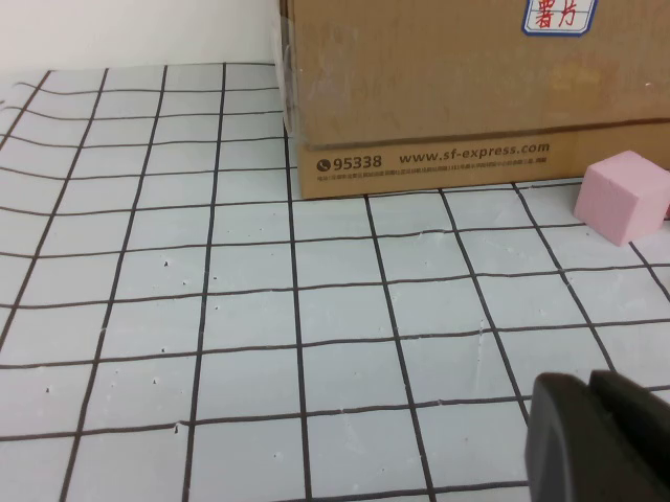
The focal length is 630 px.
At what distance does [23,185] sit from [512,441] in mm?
348

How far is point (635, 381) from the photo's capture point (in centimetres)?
29.4

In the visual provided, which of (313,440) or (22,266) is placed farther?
(22,266)

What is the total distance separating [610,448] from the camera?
8.4 cm

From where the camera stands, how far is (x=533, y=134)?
1.274ft

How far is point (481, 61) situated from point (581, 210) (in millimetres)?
109

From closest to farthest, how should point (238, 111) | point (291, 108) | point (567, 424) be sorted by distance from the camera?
point (567, 424), point (291, 108), point (238, 111)

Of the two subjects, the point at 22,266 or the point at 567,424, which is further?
the point at 22,266

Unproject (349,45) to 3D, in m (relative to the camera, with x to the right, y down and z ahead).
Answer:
(0.009, -0.113, 0.335)

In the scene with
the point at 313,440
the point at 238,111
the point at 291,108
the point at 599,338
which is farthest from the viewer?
the point at 238,111

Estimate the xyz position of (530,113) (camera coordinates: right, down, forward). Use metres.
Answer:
(0.117, -0.087, 0.375)

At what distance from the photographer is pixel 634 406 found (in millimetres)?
96

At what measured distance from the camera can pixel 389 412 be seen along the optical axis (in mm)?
284

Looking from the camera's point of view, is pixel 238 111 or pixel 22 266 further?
pixel 238 111

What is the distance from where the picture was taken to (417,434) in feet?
0.90

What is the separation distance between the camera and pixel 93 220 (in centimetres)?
39.8

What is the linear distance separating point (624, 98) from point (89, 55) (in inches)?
16.83

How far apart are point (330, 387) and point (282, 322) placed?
0.159 feet

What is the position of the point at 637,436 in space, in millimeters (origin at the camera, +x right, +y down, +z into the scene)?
(42, 25, 89)

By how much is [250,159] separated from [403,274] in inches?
6.20

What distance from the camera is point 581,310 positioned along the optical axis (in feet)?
1.08

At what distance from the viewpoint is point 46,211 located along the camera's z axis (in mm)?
405

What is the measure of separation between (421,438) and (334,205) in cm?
17.5
